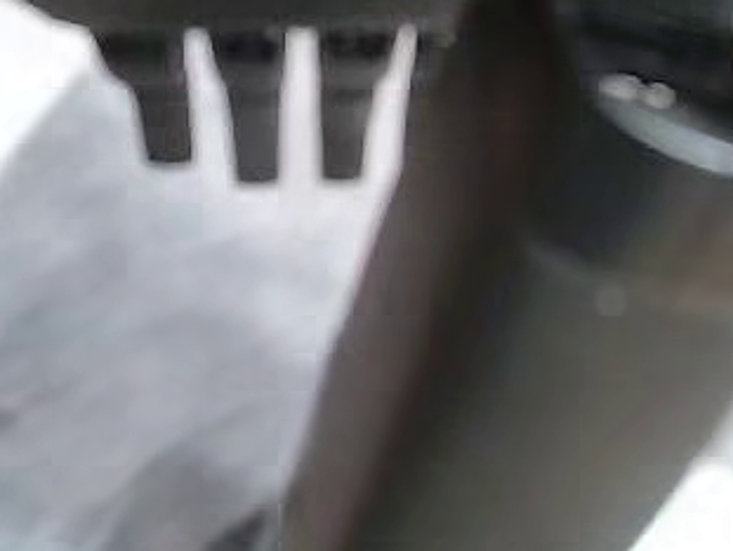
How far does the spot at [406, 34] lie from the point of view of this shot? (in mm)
86 mm, roughly.

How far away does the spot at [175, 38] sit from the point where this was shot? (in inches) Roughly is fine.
I'd say 4 in.

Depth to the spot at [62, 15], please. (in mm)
Roughly 74 mm.

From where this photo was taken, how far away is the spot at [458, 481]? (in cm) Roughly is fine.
Approximately 7 cm.

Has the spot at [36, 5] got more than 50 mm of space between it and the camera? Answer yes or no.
Yes.

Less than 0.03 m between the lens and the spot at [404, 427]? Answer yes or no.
No.

